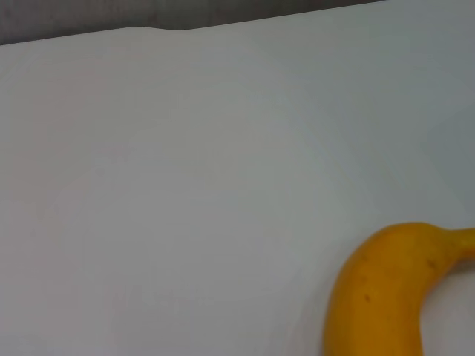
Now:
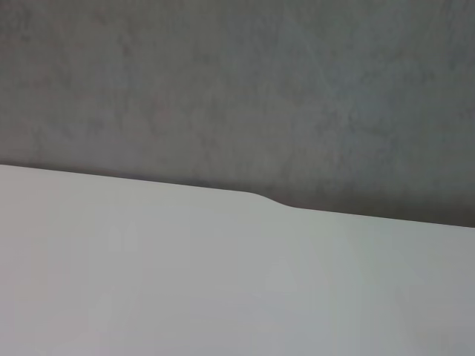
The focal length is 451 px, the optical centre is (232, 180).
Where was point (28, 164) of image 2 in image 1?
out of view
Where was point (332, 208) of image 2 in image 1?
[233, 21]
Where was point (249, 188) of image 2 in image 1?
[129, 23]
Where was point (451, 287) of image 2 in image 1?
[370, 62]
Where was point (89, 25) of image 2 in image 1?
out of view
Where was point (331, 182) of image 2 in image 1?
out of view
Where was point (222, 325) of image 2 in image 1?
[108, 172]
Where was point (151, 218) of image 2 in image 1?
[9, 85]
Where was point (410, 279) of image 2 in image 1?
[323, 67]
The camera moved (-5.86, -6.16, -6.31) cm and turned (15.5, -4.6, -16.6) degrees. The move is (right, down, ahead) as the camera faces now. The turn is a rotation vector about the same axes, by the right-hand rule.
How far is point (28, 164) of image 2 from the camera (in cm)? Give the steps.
In image 1: out of view, so can't triangulate
Estimated depth: about 55.2 cm
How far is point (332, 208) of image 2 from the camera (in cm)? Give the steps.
In image 1: (233, 21)
Lens distortion: small
Corrected for the turn = (233, 21) rotated by (-15.5, 4.6, 16.6) degrees = (294, 159)
Parallax in y = 159 - 208 = -49 px
Pixels from centre = 159 - 180 = -21 px
Depth = (focal length * move down - pixels from centre * move ahead) / parallax = (451 * (-6.16) - (-21) * (-6.31)) / (-49) = (-2778.16 - 132.51) / (-49) = -2910.67 / (-49) = 59.4 cm
